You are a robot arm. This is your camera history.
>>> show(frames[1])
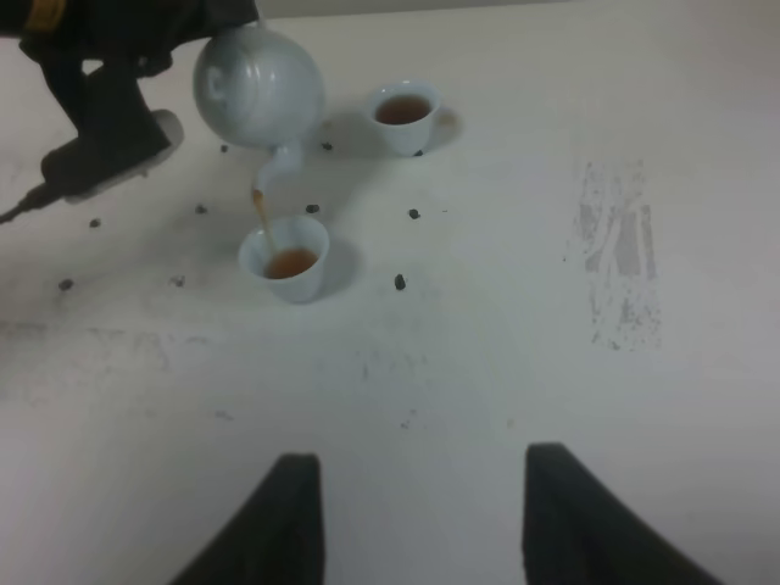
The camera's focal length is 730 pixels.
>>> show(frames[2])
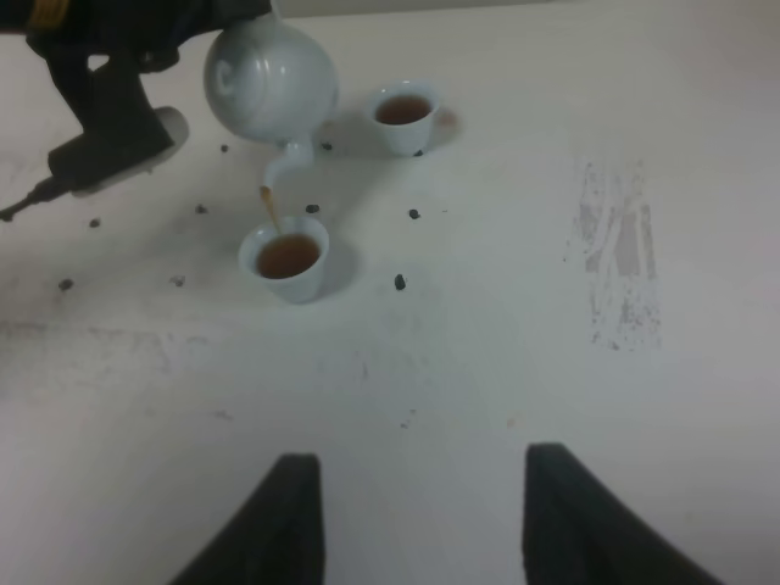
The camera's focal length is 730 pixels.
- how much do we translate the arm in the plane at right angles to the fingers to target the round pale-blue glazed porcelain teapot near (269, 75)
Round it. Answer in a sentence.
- That's 0.07 meters to the left and 0.03 meters up.
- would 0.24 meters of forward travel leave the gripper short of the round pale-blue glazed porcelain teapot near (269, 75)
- yep
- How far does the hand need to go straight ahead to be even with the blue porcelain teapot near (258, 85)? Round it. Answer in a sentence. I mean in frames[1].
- The blue porcelain teapot near (258, 85) is 0.32 meters ahead.
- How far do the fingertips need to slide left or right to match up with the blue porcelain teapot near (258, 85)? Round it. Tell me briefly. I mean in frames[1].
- Should be 0.07 meters to the left.
